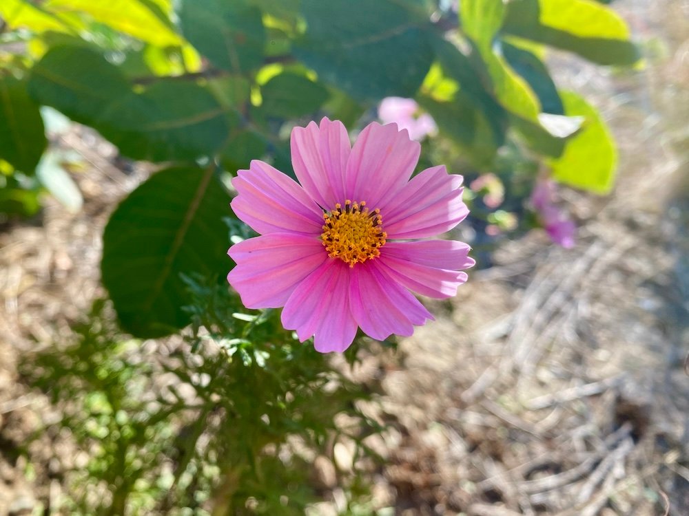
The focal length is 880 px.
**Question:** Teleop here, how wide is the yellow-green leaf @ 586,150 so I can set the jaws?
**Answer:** Around 3.2 centimeters.

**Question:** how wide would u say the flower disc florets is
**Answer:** Around 1.7 centimeters.

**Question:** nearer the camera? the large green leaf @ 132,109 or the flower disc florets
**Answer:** The flower disc florets.

